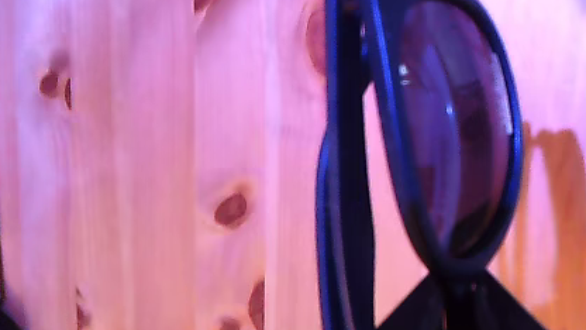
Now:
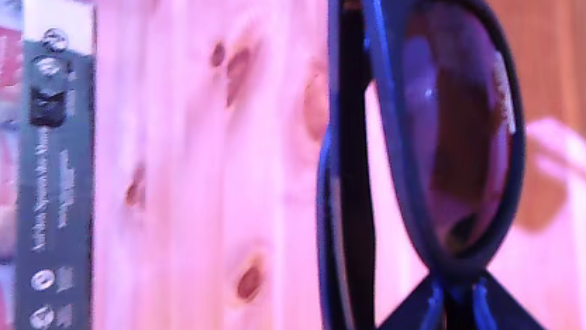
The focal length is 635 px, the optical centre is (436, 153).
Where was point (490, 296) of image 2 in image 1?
on the gripper
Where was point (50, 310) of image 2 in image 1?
out of view
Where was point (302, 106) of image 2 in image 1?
[305, 33]
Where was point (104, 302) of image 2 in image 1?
[17, 201]
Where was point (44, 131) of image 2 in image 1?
out of view
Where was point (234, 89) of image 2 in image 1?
out of view
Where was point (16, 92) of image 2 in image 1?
out of view
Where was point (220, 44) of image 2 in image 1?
out of view
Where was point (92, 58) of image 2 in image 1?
out of view
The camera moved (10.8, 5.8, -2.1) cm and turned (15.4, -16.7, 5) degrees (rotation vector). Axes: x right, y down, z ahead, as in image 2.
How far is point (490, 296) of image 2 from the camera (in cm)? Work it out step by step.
Match in image 1: it moves with the camera, so can't triangulate
Depth: about 11.6 cm
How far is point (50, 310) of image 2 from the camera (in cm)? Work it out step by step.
Match in image 1: out of view, so can't triangulate
Depth: about 45.8 cm
